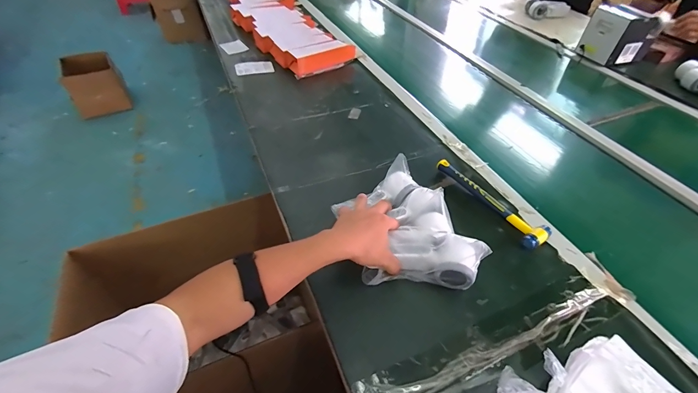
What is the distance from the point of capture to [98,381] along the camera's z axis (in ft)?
0.819

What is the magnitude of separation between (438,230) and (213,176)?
1.656 metres

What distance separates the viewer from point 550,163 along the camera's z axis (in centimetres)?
180.9

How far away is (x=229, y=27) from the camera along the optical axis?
117.6cm

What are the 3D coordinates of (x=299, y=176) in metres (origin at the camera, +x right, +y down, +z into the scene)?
(-0.100, -0.040, 0.686)

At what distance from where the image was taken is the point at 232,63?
1.032m

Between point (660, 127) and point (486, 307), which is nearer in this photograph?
point (486, 307)

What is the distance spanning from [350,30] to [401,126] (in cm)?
103.9

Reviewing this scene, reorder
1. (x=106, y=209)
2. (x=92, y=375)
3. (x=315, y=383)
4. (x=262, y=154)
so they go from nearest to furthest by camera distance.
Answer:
(x=92, y=375), (x=262, y=154), (x=315, y=383), (x=106, y=209)

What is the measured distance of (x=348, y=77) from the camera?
101.7 cm

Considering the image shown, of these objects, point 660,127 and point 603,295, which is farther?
point 660,127

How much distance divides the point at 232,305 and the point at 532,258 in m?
0.463

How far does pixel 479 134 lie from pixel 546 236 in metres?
1.678

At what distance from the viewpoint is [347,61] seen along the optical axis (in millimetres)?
1063

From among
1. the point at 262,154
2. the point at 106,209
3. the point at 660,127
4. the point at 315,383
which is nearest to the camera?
the point at 262,154

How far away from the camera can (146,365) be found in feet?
0.939

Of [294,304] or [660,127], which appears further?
[660,127]

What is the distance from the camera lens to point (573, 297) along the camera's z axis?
1.578 ft

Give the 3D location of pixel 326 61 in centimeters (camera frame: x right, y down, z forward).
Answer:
(-6.6, -41.5, 102.5)

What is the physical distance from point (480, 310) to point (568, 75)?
1.052 metres

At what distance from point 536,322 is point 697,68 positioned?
1.047 m

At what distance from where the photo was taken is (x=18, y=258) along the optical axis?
1.516 metres

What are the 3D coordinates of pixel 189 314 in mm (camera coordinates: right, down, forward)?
(-177, 131, 372)
